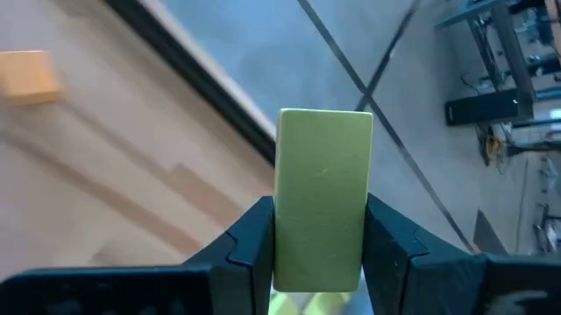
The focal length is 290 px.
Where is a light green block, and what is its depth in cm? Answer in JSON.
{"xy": [324, 136], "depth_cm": 8.9}
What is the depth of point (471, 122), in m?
2.47
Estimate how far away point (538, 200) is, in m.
3.89
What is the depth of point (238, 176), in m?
0.34
